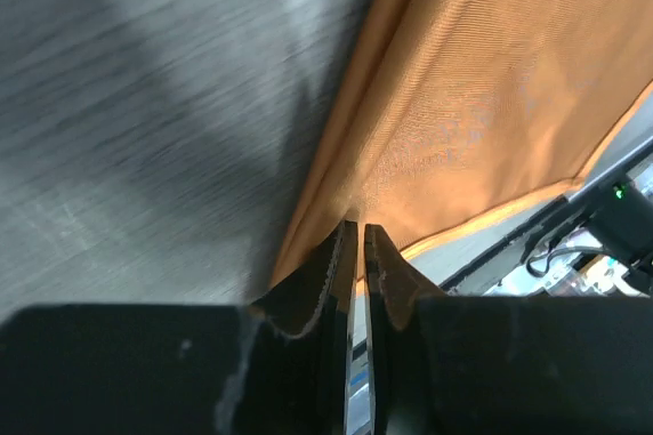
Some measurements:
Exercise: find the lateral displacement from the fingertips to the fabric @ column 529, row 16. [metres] From here, 0.052 m to the right.
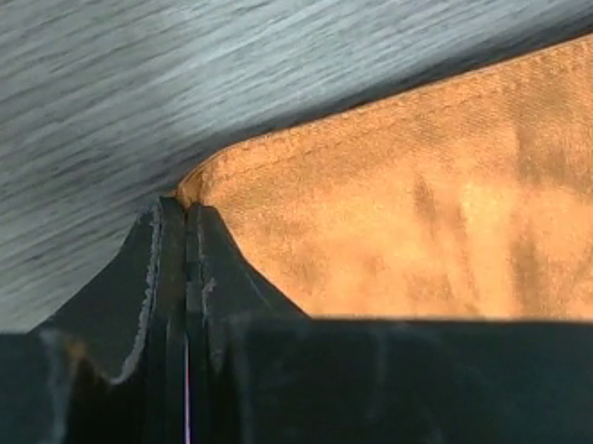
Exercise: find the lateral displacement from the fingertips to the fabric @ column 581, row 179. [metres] From here, 0.100 m to the right.
